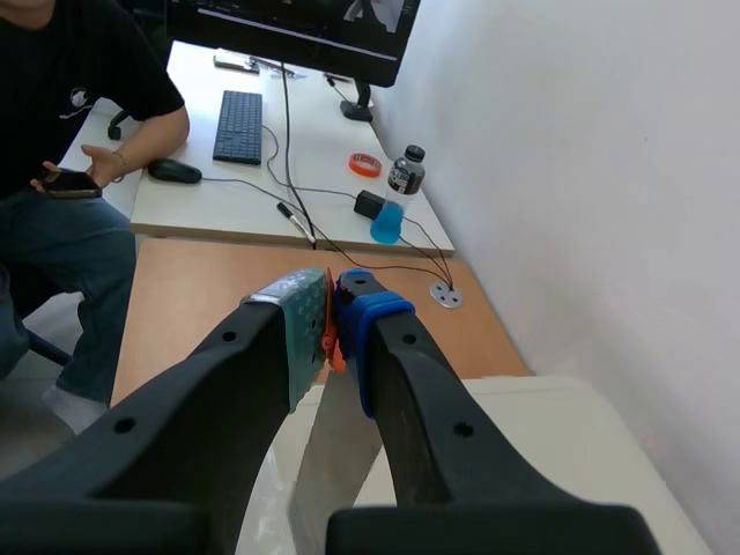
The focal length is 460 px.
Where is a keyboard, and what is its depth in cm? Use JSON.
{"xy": [239, 120], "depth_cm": 120.5}
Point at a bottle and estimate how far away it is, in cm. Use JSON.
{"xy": [407, 172], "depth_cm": 89.6}
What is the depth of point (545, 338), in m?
0.828
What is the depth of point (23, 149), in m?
0.843
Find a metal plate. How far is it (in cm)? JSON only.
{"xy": [448, 297], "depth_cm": 94.2}
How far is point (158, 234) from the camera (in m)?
0.853
